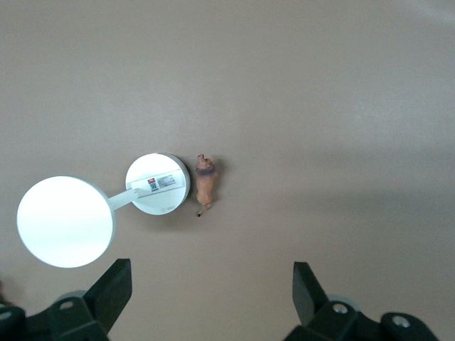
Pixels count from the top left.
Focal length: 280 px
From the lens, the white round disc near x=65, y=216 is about 34 centimetres away.
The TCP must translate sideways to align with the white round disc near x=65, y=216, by 19 centimetres left.
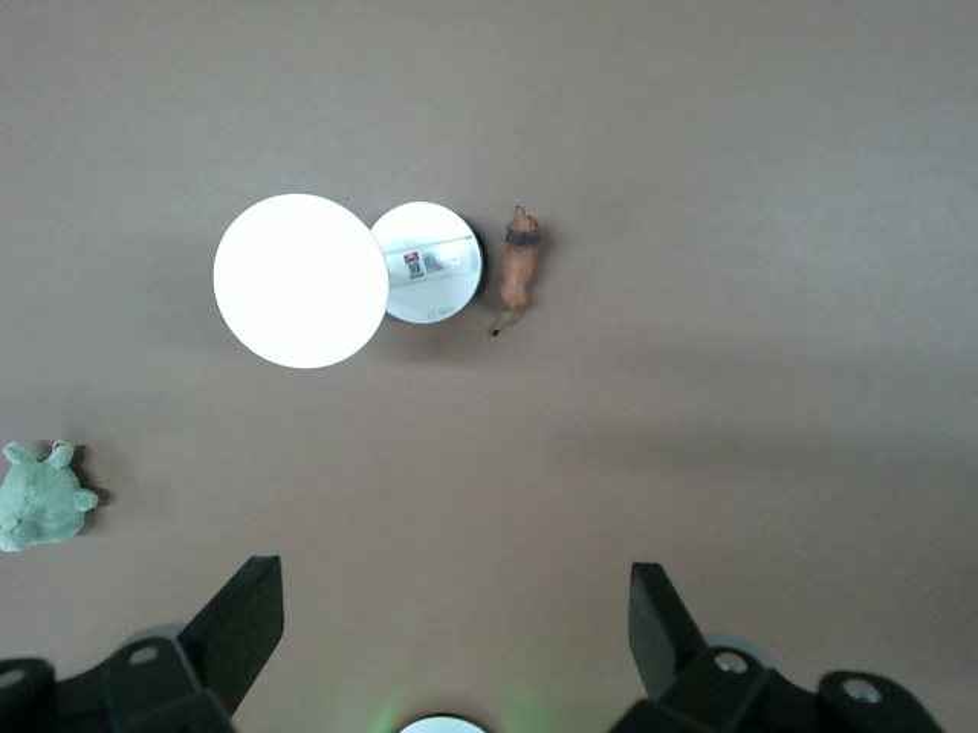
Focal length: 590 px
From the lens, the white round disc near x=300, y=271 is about 40 centimetres away.
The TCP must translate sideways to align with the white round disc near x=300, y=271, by 12 centimetres left.
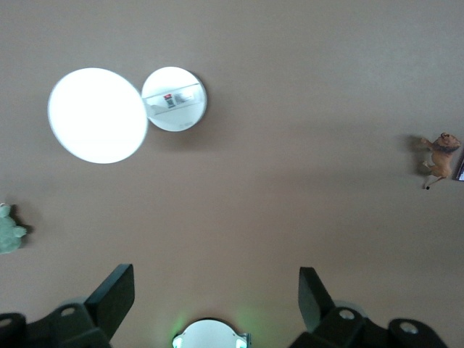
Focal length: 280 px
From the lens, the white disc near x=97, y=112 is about 35 centimetres away.
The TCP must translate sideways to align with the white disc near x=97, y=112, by 16 centimetres left.
